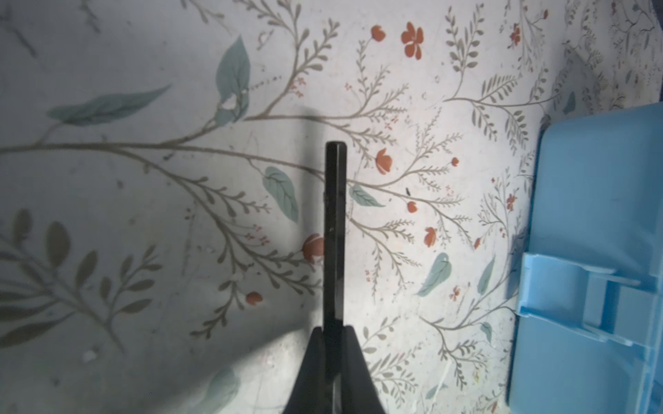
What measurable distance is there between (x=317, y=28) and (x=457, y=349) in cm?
20.4

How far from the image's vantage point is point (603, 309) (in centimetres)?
15.8

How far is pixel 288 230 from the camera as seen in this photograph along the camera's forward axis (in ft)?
0.317

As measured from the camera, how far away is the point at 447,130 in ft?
0.459

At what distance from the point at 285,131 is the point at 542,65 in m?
0.229

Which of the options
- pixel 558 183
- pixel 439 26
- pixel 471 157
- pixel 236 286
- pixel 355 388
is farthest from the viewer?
pixel 558 183

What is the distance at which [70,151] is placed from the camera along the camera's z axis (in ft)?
0.209

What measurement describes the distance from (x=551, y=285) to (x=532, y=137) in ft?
0.368

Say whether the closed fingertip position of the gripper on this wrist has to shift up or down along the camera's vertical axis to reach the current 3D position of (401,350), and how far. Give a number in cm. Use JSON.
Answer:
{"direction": "down", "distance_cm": 2.8}

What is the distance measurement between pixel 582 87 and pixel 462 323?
25.8cm

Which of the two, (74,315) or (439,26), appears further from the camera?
(439,26)

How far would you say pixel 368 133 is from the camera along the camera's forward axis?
11.2 cm

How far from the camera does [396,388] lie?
0.457ft

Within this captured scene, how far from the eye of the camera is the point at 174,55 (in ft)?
0.239

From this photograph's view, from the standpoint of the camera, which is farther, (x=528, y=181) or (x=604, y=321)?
(x=528, y=181)

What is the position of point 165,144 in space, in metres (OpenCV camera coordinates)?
(-0.053, -0.018, 0.074)

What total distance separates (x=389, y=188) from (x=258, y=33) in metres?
0.084

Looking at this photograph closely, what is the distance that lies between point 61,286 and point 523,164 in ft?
0.885

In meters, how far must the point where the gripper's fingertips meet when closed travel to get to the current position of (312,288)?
0.021

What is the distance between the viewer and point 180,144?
7.6cm

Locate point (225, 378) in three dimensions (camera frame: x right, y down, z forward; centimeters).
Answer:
(-4.1, 6.2, 9.0)

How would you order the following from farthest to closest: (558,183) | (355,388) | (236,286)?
(558,183) > (236,286) > (355,388)

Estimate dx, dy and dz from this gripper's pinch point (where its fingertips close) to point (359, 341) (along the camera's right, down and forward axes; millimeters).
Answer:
(15, 15, 28)

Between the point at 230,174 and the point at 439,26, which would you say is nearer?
the point at 230,174

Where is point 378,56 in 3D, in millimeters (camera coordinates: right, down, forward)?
(22, -67, 110)

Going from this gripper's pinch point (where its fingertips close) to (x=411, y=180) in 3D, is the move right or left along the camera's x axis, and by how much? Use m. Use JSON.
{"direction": "right", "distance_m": 0.045}

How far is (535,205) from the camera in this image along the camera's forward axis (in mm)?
200
